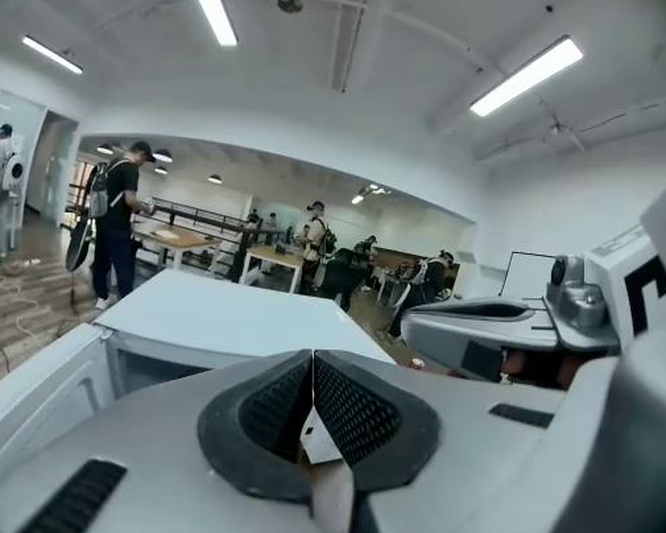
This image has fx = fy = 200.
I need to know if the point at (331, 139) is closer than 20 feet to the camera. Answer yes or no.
yes
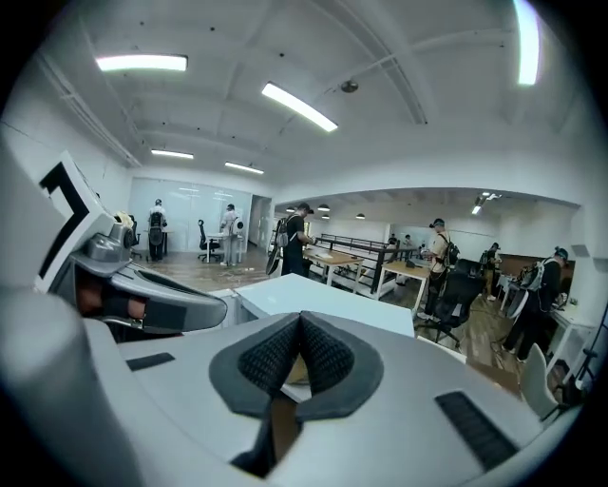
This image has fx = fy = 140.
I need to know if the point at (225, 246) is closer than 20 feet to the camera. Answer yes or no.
yes
